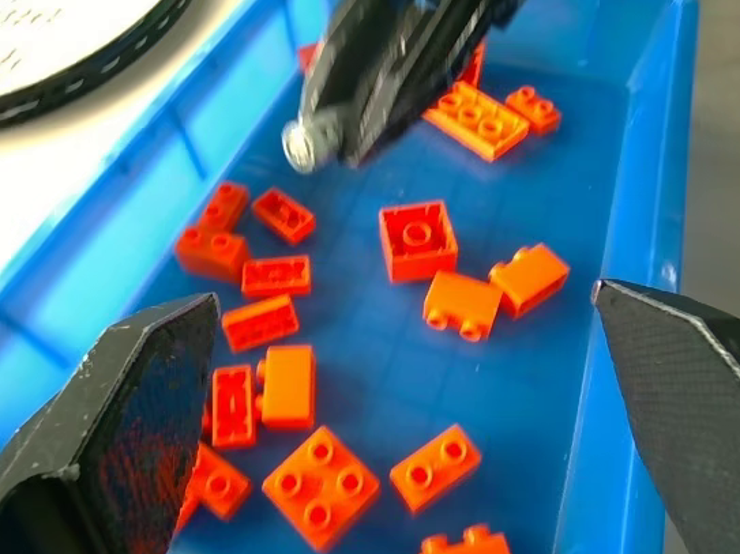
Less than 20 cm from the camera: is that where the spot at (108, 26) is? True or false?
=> False.
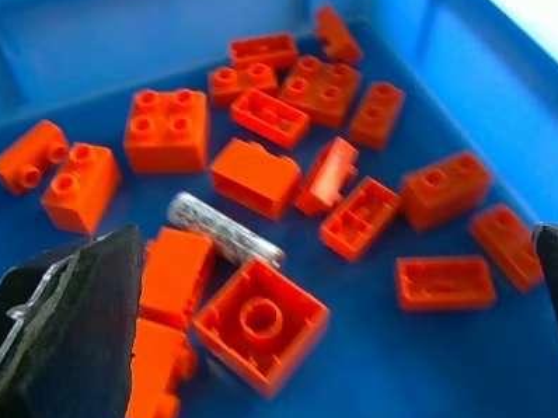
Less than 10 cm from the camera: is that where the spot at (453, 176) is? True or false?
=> False.
